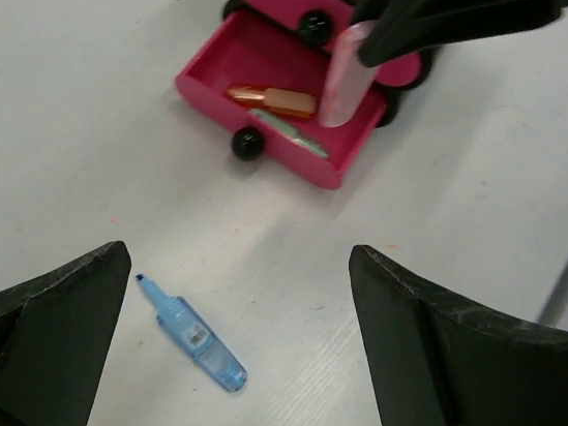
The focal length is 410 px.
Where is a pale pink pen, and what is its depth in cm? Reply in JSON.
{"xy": [348, 84], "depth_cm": 21.4}
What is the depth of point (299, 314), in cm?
33.9
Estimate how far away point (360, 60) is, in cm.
19.4
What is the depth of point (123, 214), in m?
0.350
